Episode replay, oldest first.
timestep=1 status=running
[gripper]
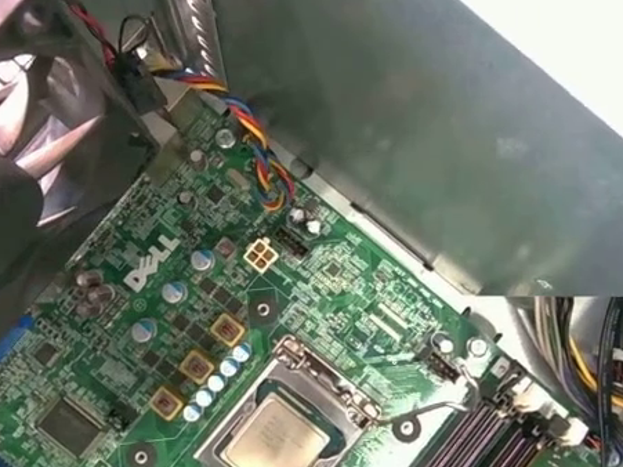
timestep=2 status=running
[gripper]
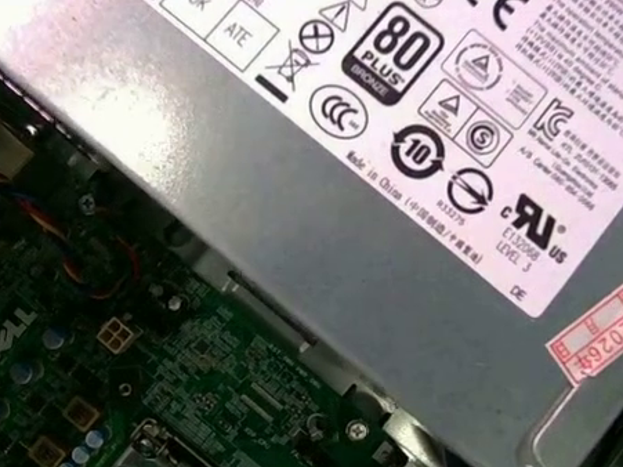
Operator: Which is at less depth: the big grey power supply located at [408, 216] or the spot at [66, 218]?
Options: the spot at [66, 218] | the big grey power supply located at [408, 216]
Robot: the big grey power supply located at [408, 216]
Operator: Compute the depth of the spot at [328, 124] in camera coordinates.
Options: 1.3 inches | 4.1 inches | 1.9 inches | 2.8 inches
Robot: 2.8 inches
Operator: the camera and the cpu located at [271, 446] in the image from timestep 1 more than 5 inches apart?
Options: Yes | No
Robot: Yes
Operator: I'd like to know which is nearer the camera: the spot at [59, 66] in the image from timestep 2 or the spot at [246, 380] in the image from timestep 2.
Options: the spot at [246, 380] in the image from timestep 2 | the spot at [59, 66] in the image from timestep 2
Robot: the spot at [59, 66] in the image from timestep 2
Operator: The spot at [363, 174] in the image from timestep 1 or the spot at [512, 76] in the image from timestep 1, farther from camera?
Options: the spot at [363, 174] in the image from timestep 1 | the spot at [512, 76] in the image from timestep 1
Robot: the spot at [363, 174] in the image from timestep 1
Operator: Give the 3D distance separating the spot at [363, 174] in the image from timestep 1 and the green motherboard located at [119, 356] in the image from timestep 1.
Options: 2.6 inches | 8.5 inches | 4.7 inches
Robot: 4.7 inches
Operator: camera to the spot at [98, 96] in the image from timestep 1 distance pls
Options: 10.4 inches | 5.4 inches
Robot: 5.4 inches
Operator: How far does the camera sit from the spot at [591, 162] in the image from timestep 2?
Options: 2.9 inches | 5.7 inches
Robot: 2.9 inches
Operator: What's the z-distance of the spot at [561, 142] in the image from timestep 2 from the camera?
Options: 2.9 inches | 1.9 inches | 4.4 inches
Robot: 2.9 inches
